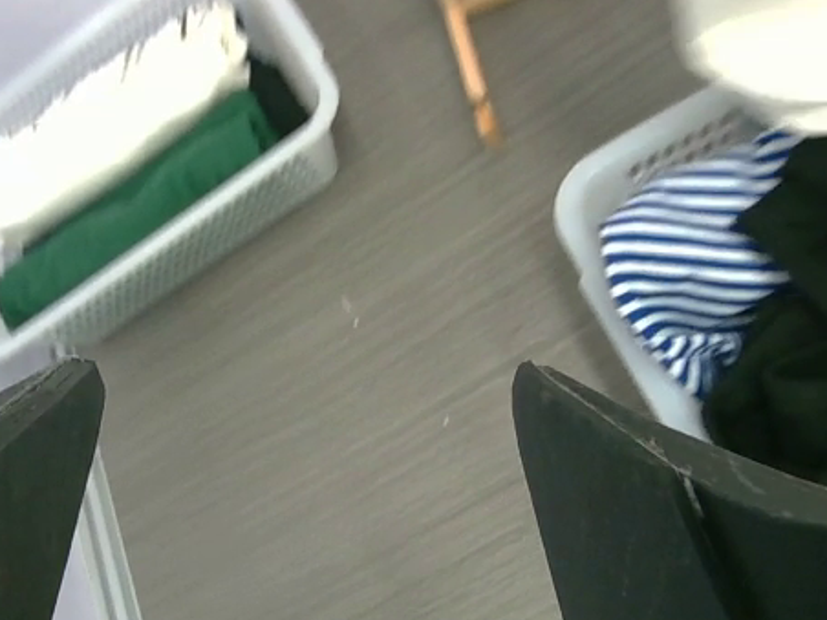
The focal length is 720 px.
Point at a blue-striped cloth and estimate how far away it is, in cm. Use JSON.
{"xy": [688, 277], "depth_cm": 32.7}
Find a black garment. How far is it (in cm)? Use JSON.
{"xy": [809, 401], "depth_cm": 29.0}
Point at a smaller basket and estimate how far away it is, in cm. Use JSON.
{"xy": [705, 125], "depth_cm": 38.3}
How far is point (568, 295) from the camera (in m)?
0.48
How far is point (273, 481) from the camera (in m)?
0.52
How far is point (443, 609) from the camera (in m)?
0.44
